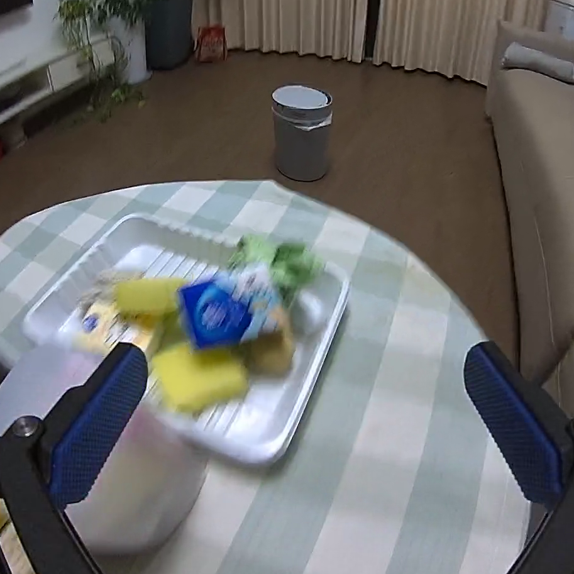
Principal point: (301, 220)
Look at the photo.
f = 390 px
> Estimate the camera-relative 3D coordinates of the blue tissue pack. Units: centimetres. Axes: x right, y down, z forward.
-5.6, 5.3, 27.5
